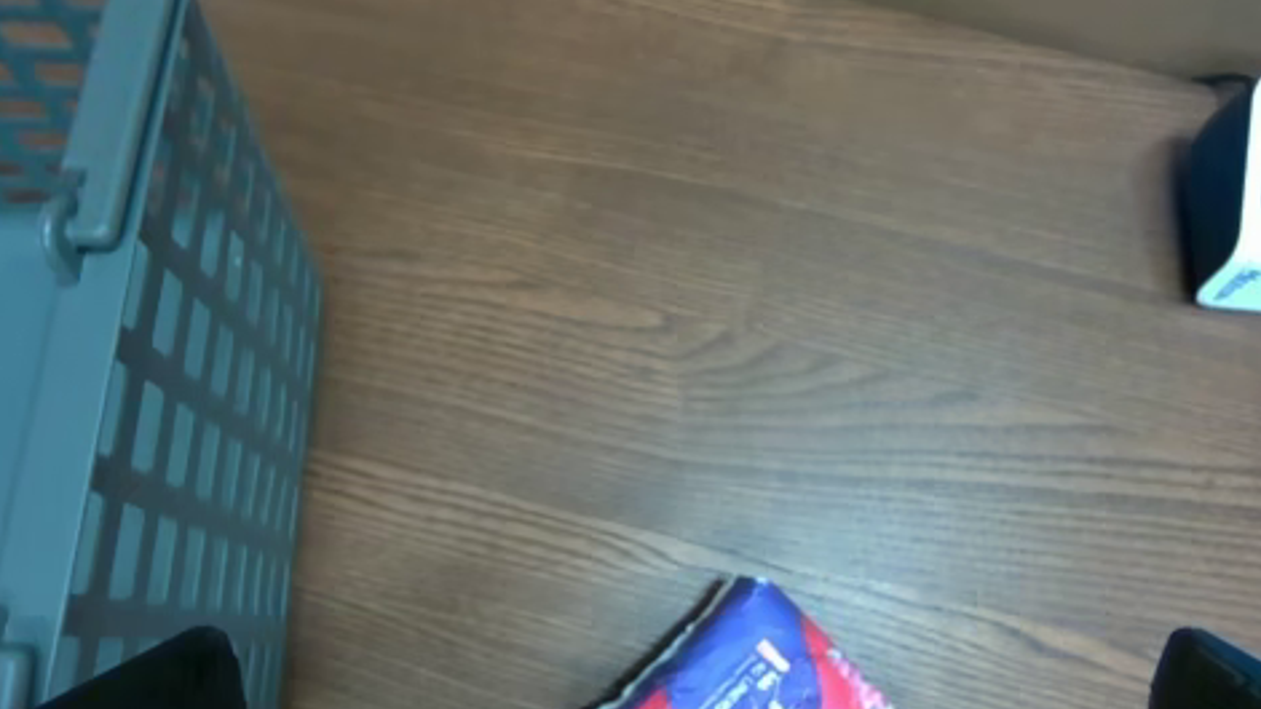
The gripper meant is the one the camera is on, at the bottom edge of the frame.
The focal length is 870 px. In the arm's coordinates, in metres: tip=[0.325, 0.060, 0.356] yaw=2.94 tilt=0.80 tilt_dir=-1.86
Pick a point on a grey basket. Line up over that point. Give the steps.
Grey basket: pixel (73, 287)
Going straight down, the gripper lands at: (615, 675)
Gap right in the picture ~ -0.138 m
Gap up in the picture ~ 0.088 m
Picture right, in the arm's axes = (cos(yaw), sin(yaw)) = (cos(2.94), sin(2.94)) = (-0.980, 0.200)
Picture up, in the arm's axes = (-sin(yaw), cos(yaw)) = (-0.200, -0.980)
Move = gap right * picture right + gap up * picture up = -0.138 * (-0.980, 0.200) + 0.088 * (-0.200, -0.980) = (0.118, -0.114) m
New position = tip + move = (0.325, 0.060) + (0.118, -0.114) = (0.443, -0.054) m
Length of the move = sqrt(0.118**2 + (-0.114)**2) = 0.164 m
Lined up to begin with (within 0.02 m)? 0.164 >= 0.02, so no
